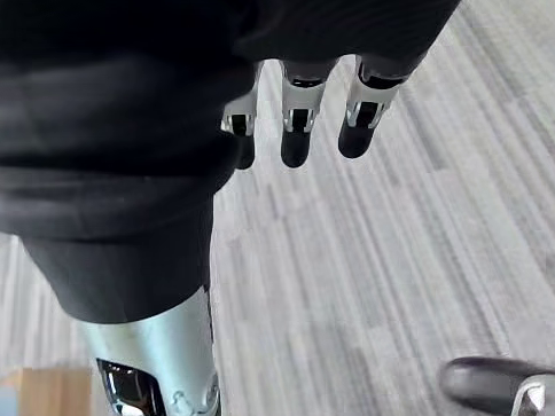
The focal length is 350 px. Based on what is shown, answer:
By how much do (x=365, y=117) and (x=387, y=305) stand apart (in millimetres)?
501

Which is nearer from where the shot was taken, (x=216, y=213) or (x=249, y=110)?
(x=249, y=110)

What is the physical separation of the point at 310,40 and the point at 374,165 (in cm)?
65.5

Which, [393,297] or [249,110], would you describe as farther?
[393,297]

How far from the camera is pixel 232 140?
0.069 meters

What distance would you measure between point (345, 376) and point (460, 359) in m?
0.175

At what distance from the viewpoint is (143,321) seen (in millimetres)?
68

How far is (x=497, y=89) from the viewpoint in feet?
2.094

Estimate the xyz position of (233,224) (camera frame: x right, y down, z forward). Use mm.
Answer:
(-107, 39, 840)

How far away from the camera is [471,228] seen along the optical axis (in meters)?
0.576

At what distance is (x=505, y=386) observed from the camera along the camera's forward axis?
0.473m

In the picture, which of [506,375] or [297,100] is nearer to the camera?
[297,100]

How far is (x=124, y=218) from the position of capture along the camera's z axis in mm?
54

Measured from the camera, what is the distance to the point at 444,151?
0.644m

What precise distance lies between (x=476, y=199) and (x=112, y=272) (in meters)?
0.629

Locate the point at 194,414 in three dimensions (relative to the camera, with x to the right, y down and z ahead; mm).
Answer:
(-21, 53, 84)

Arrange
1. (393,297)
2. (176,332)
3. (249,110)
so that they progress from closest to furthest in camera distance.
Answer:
(176,332) → (249,110) → (393,297)

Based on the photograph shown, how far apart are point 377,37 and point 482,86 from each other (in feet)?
2.247

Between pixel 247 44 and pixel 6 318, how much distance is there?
177.2 centimetres

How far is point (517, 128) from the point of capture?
1.970 ft

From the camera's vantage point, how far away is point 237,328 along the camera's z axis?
0.729 meters

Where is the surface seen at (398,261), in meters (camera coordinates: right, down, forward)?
(0.203, 0.093, 0.611)

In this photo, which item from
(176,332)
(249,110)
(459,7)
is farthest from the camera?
(459,7)
